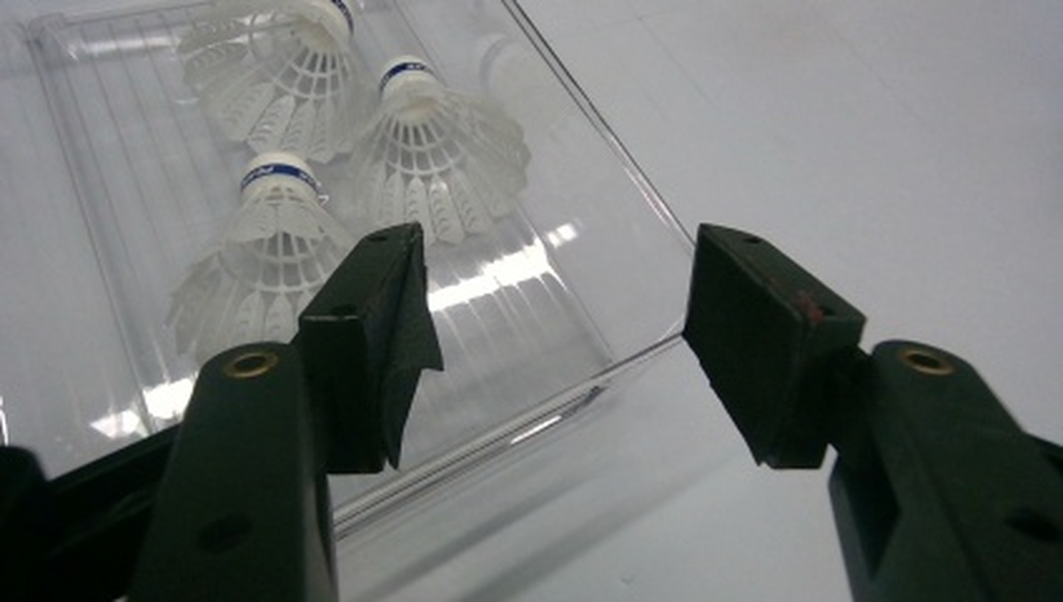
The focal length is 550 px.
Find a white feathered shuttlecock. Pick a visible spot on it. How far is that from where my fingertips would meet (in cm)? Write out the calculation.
Where the fingertips would meet: pixel (556, 278), depth ≈ 10.8 cm
White feathered shuttlecock: pixel (439, 156), depth ≈ 22.6 cm
Ahead = object depth − fingertip depth = 22.6 − 10.8 = 11.8 cm
Right of the fingertips ≈ -4.3 cm
Down from the fingertips ≈ -5.6 cm
Total distance = √(ahead² + right² + down²) = √(11.8² + (-4.3)² + (-5.6)²) = 13.8 cm
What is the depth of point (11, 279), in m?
0.184
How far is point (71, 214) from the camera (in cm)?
19.8
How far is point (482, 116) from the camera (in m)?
0.198
